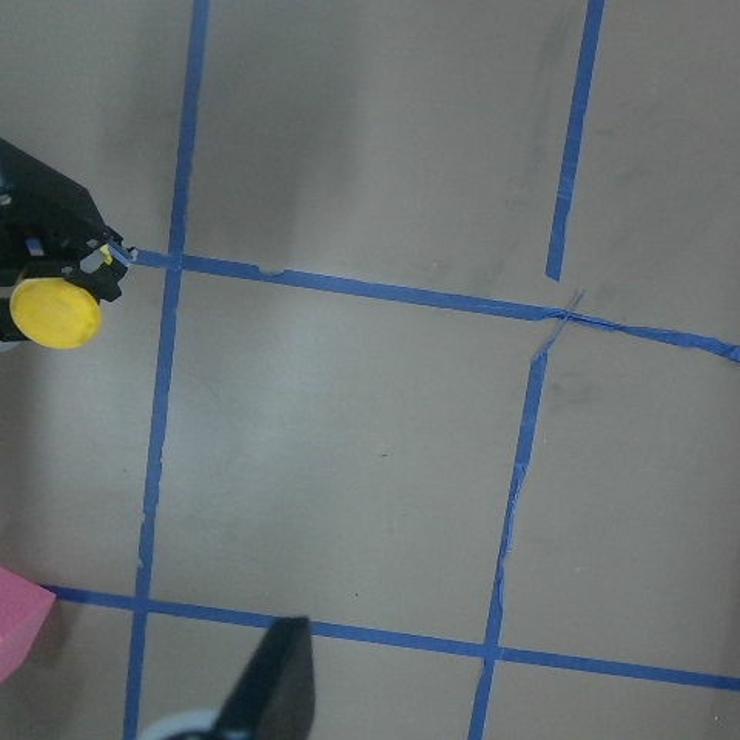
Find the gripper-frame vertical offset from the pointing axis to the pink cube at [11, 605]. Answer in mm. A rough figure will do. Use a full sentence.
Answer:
The gripper's vertical error to the pink cube at [11, 605], expressed in its own frame, is 123 millimeters down.
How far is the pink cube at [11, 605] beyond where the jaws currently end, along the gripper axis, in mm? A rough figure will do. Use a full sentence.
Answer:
The gripper's remaining advance to be level with the pink cube at [11, 605] is 285 millimeters.
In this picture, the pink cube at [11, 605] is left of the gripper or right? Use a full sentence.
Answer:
Relative to my fingers, the pink cube at [11, 605] is on my left.
